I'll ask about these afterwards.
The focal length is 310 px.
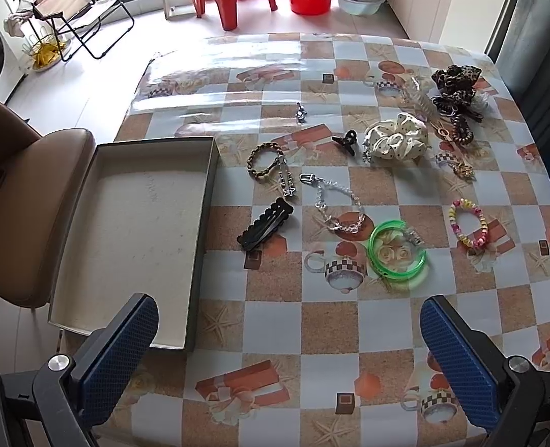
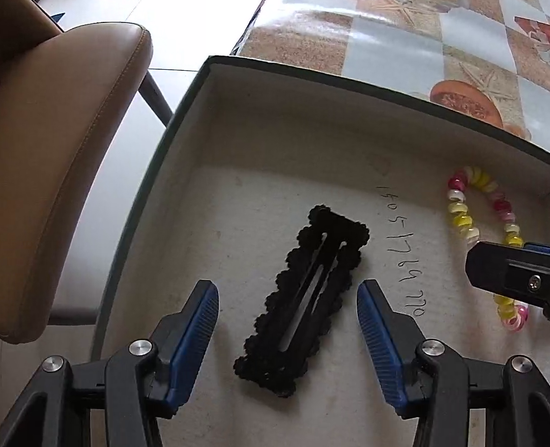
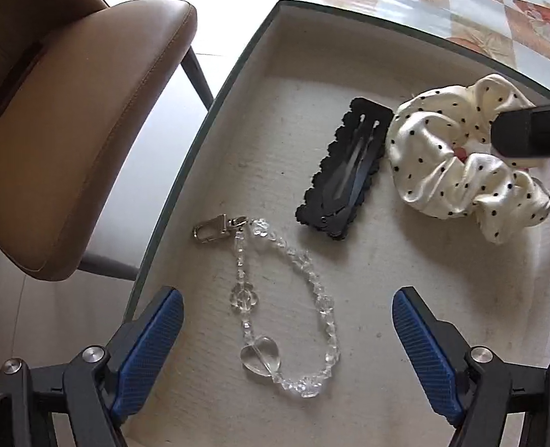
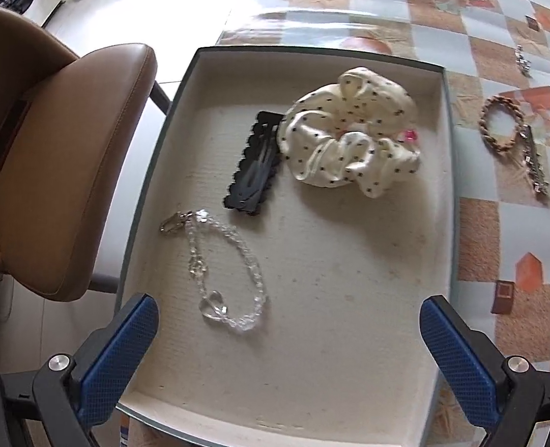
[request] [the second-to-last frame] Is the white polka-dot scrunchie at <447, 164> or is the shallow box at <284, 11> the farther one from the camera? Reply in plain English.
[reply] the shallow box
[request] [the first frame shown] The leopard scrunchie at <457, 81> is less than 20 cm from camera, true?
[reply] No
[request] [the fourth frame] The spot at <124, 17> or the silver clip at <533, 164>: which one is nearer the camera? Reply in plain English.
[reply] Looks like the silver clip at <533, 164>.
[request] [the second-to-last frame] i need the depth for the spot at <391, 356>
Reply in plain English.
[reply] Around 14.0 cm.
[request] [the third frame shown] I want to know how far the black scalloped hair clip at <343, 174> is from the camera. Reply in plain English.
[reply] Roughly 15.9 cm.
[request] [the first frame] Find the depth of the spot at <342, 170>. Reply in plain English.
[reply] 43.4 cm or so.
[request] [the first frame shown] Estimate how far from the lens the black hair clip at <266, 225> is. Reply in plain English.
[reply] Somewhere near 40.0 cm.
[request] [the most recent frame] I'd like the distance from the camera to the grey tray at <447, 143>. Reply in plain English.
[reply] The depth is 19.3 cm.
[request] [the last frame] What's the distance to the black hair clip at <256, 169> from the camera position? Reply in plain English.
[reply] It's about 22.6 cm away.
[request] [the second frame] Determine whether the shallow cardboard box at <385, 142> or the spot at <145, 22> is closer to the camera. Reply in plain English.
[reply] The shallow cardboard box at <385, 142>, I think.
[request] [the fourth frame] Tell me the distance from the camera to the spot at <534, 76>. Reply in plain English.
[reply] The spot at <534, 76> sits about 22.2 cm away.
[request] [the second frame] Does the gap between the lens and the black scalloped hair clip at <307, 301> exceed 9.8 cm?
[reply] Yes
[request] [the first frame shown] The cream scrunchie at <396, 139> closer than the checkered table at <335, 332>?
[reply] No
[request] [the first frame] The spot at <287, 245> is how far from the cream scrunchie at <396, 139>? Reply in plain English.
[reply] I'd say 21.1 cm.
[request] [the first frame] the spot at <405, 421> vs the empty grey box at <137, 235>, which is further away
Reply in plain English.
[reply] The empty grey box at <137, 235> lies farther out.
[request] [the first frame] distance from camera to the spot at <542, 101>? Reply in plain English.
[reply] Depth: 49.0 cm.
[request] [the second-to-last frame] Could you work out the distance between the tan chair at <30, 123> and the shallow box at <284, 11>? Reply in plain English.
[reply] Around 44.1 cm.
